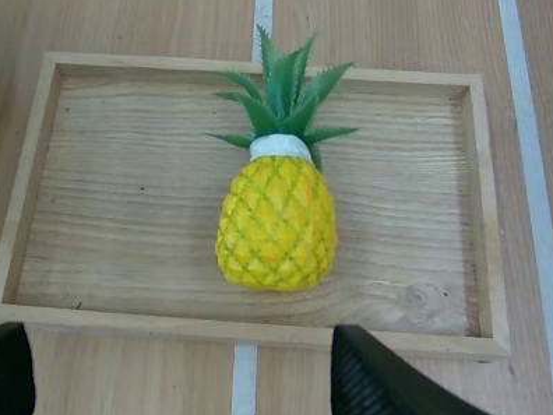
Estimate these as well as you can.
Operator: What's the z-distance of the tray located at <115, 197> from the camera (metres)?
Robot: approximately 0.302 metres
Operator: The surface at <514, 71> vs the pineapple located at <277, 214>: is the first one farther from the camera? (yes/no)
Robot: yes
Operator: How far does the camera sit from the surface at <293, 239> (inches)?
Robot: approximately 9.4 inches
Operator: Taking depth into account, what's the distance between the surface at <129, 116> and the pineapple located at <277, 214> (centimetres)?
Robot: approximately 13.1 centimetres
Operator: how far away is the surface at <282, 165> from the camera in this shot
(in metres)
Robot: approximately 0.253 metres
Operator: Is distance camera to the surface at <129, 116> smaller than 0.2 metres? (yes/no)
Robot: no
